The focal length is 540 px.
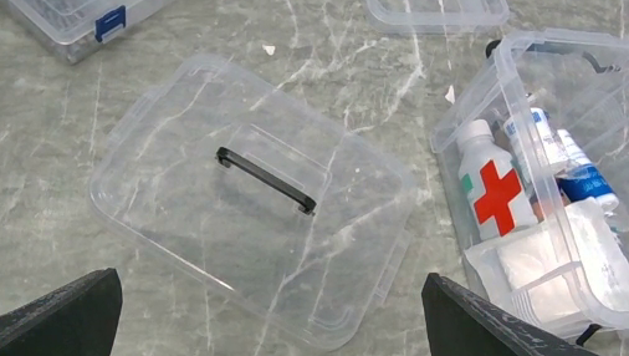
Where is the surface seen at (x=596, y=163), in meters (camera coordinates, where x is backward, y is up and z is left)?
(-0.512, 0.013, -0.262)

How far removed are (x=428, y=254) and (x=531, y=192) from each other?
0.10 meters

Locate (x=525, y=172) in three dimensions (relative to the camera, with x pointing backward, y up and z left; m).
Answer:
(-0.394, 0.003, -0.152)

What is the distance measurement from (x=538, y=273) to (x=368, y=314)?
0.13 meters

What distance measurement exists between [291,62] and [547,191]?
24.7cm

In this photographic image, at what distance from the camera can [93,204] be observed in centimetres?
37.9

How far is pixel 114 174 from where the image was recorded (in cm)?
39.4

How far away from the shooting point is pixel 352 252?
0.42 metres

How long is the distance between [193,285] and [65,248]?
91 millimetres

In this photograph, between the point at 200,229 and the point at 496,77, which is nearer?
the point at 200,229

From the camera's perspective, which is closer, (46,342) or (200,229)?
(46,342)

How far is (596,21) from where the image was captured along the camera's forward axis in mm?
643

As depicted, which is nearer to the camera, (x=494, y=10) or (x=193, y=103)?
(x=193, y=103)

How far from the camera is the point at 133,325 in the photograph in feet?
1.15

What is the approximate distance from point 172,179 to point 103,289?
27.7 centimetres

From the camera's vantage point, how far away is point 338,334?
1.267 feet

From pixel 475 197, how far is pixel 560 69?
132 millimetres

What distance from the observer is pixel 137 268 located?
1.204 feet

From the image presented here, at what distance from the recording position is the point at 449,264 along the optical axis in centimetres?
44.1

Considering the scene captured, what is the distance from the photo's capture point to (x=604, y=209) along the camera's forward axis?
0.46 m

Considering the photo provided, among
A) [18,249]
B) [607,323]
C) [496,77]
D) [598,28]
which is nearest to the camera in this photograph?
[607,323]

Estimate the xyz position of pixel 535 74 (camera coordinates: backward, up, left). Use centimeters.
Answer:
(-47.0, 8.7, -18.6)

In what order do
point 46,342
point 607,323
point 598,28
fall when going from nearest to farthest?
point 46,342, point 607,323, point 598,28
